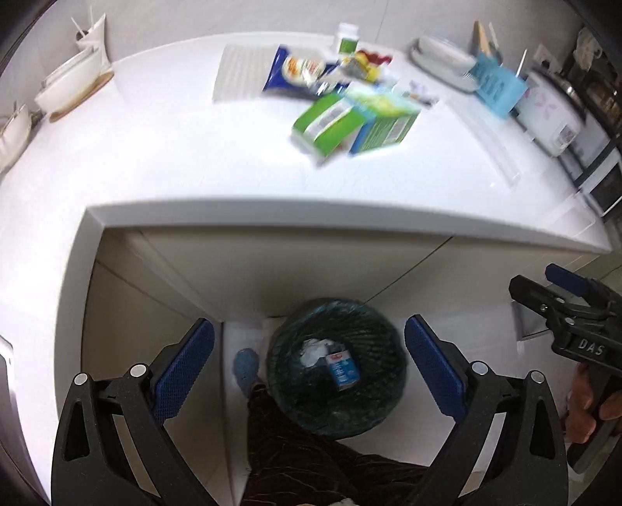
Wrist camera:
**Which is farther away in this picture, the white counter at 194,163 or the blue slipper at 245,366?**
blue slipper

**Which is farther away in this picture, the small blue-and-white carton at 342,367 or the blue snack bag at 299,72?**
small blue-and-white carton

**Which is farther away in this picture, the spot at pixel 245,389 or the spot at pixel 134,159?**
spot at pixel 245,389

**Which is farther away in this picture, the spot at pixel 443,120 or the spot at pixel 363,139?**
spot at pixel 443,120

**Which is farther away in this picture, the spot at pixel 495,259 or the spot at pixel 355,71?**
spot at pixel 495,259

